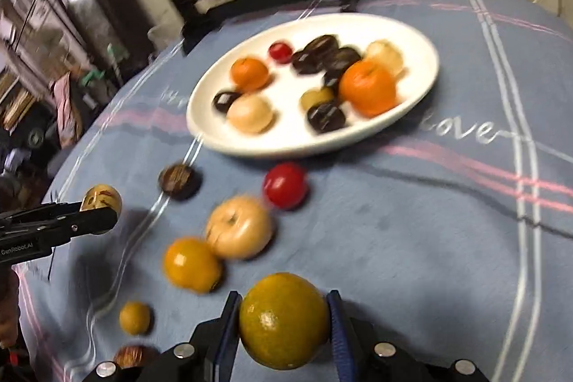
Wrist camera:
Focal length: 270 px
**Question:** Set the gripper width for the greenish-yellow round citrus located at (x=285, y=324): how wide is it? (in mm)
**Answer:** About 38 mm.

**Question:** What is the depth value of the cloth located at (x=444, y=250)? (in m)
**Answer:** About 0.14 m.

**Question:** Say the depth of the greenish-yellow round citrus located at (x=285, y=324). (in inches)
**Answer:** About 4 in.

